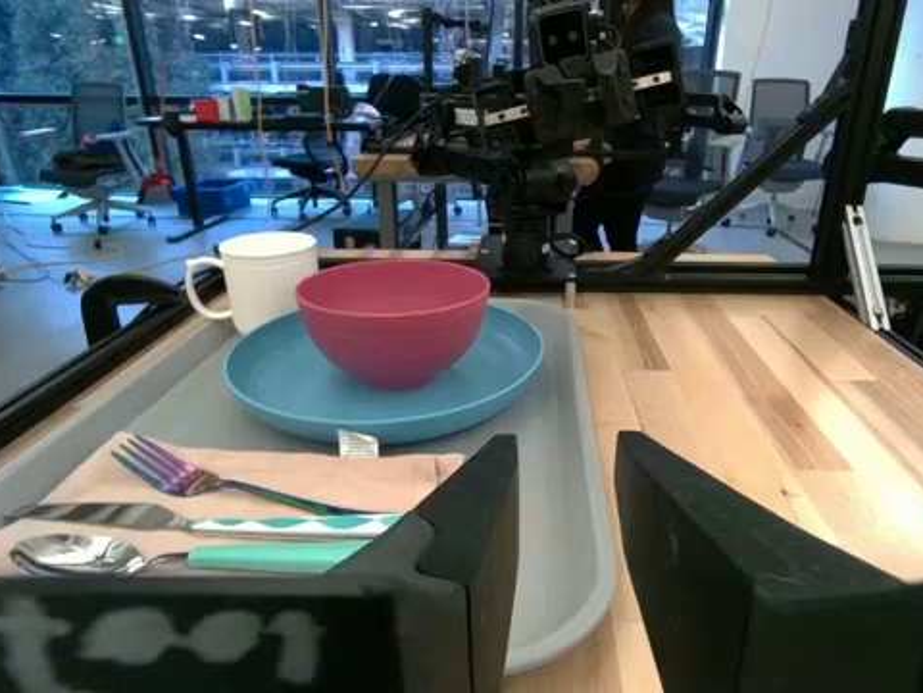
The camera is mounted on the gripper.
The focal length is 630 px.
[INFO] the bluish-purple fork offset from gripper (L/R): left: 214 millimeters
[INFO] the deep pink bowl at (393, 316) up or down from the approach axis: down
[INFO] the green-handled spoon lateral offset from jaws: left: 231 millimeters
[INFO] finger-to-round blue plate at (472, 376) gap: 409 millimeters
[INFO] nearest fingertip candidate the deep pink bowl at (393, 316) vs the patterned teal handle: the patterned teal handle
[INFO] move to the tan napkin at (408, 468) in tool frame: left: 78 millimeters / down: 144 millimeters / forward: 242 millimeters
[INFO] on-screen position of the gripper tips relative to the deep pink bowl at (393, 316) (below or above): below
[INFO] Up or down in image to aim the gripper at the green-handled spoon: down
